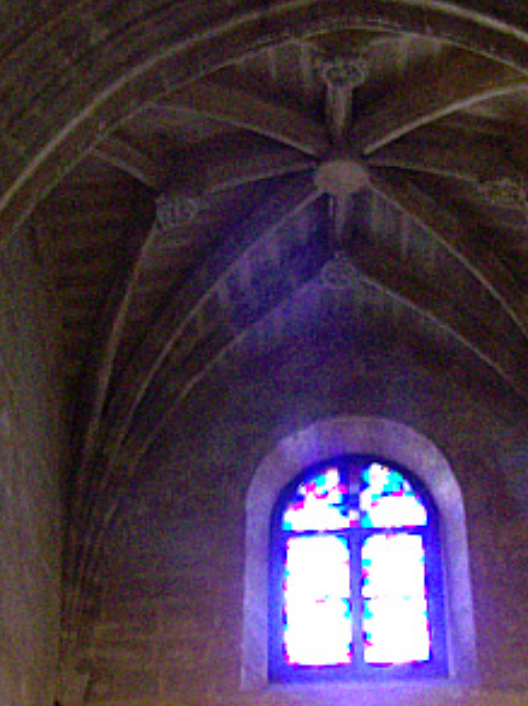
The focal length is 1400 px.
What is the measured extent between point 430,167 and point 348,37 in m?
1.35

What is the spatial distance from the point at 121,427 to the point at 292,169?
7.96 feet

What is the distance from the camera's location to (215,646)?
10.4 meters

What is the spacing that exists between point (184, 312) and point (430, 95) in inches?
104

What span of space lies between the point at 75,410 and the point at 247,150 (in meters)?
2.45

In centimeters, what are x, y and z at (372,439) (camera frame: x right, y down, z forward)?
(90, 72, 1157)

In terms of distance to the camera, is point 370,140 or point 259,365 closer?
point 370,140

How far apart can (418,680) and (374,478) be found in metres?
1.92

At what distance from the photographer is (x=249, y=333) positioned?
37.9 feet

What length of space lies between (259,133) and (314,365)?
2.40m

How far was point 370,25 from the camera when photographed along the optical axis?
7286 millimetres

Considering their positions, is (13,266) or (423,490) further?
(423,490)

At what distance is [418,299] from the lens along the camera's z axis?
1122 cm

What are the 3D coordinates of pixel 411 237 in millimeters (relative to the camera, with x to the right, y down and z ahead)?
(1141, -895, 10910)

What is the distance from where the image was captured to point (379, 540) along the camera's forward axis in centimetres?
1128

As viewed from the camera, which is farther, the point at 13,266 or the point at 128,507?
the point at 128,507

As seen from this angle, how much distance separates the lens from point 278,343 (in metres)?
11.8

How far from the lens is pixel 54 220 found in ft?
34.0

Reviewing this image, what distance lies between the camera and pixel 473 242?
10.4 m

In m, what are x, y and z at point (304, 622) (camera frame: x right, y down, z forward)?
(0.32, 2.10, 10.85)

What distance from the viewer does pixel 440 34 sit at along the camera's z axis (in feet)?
23.5
